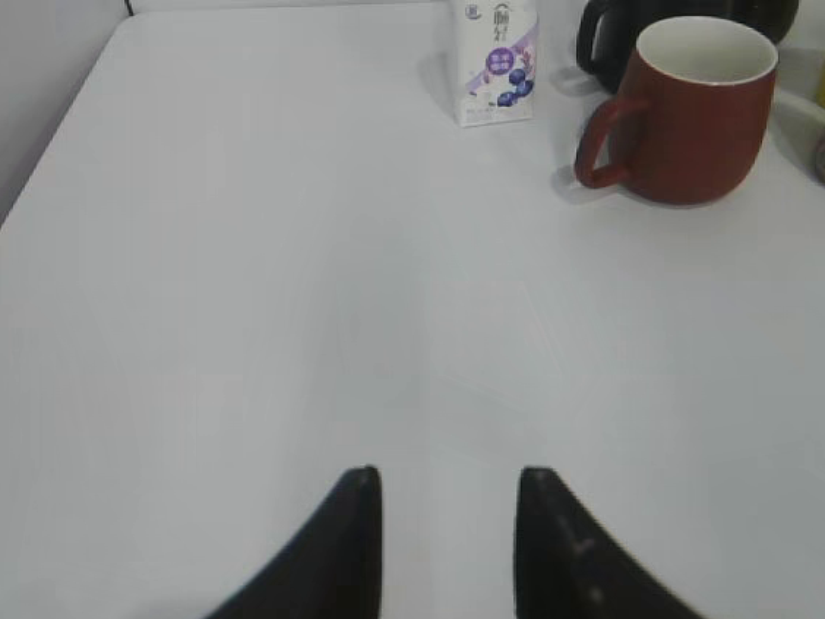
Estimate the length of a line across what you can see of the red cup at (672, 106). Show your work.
True span ≈ 8.6 cm
Edges: (615, 93), (765, 127)
Span in the image = sqrt((765 - 615)^2 + (127 - 93)^2) = 154 px
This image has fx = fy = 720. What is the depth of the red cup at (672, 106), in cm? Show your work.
Depth = focal length * true span / span in the image = 720 * 8.6 / 154 = 40.2 cm
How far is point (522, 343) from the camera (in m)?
0.38
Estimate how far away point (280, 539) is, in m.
0.30
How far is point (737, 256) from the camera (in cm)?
41.4
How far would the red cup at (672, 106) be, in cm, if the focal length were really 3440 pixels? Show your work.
Depth = focal length * true span / span in the image = 3440 * 8.6 / 154 = 192.1 cm
